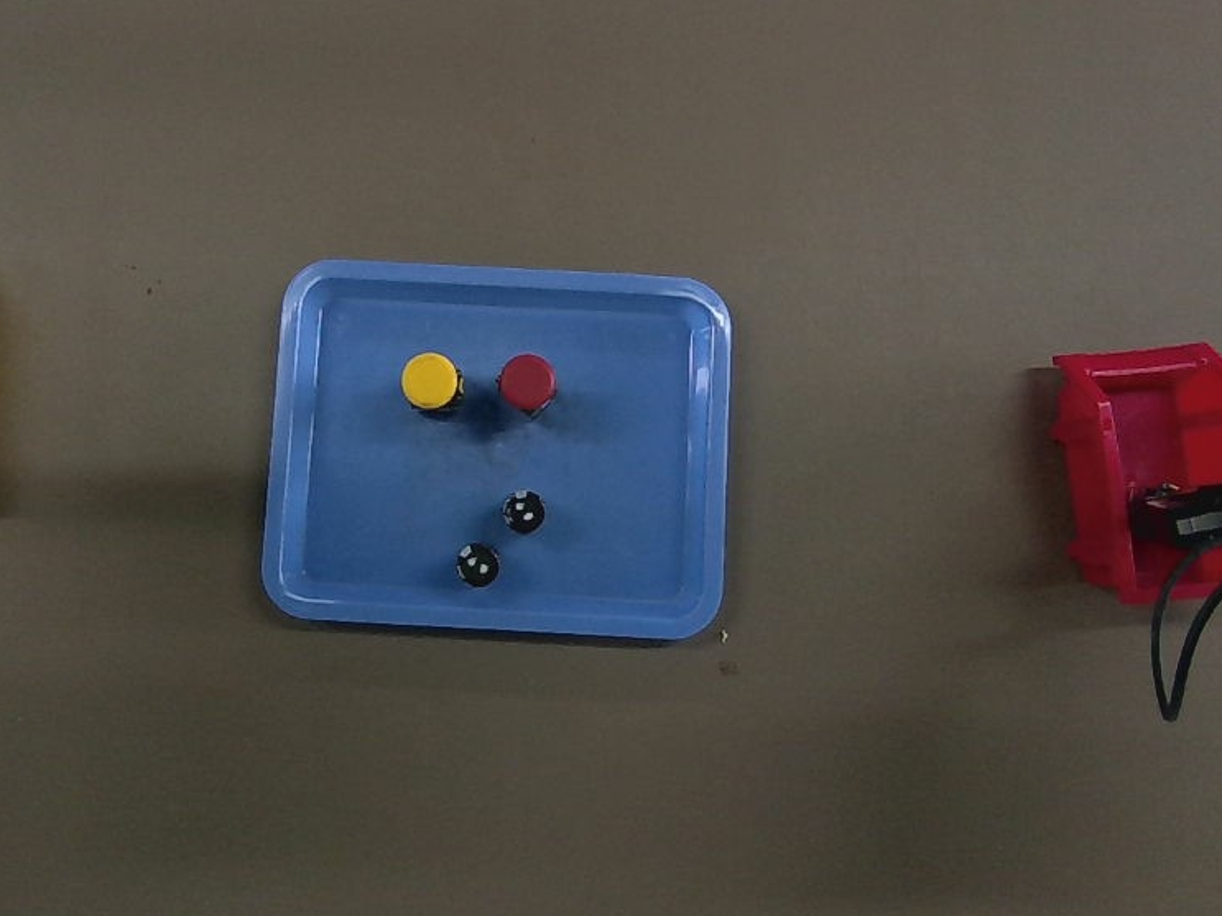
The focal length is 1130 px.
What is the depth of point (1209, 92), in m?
0.882
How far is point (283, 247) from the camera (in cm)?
87.6
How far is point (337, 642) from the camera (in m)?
0.837
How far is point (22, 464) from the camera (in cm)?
84.6
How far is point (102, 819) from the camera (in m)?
0.816
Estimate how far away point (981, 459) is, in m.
0.848
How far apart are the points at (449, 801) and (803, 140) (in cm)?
56.7
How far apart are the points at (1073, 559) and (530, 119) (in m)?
0.525
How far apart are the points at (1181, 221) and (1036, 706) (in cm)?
39.1
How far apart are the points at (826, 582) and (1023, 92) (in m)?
0.413
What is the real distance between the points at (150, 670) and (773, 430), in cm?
49.9
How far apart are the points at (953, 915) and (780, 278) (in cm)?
48.1
